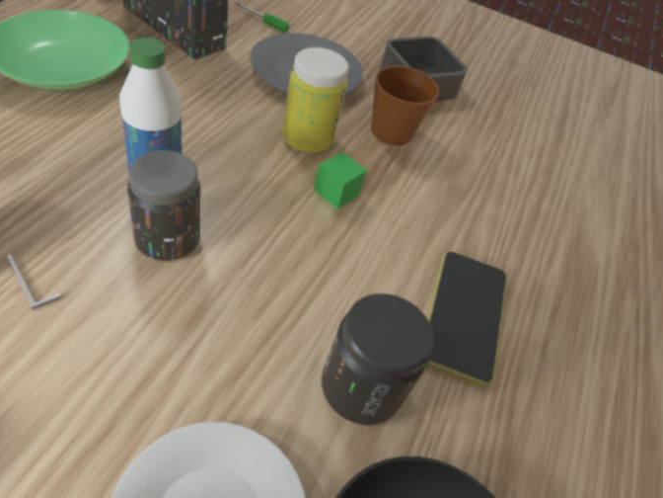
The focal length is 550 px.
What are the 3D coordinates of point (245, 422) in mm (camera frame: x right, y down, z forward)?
(-72, 145, 459)

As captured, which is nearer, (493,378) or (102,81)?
(493,378)

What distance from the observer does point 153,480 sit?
406 mm

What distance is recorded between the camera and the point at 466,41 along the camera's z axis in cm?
97.0

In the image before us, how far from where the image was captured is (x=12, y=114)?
25.33 inches

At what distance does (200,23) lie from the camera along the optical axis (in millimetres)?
748

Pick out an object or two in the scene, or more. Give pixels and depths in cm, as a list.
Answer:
- hex key [27,289]: 49.4 cm
- bowl [55,48]: 73.4 cm
- tray [427,61]: 88.8 cm
- bottle [150,103]: 49.8 cm

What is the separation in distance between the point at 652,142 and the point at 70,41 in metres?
0.868

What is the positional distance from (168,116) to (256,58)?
31.2 centimetres

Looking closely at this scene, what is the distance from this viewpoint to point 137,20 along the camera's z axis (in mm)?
824

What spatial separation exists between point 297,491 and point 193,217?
0.259m

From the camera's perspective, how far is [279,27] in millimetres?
869

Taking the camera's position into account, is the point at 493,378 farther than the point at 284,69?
No

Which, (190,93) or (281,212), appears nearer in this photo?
(281,212)

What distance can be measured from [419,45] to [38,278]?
642 millimetres

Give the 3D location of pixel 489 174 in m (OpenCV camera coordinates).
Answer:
(0.209, -0.099, 0.738)

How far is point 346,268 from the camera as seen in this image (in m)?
0.587

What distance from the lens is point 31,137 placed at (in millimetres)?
624
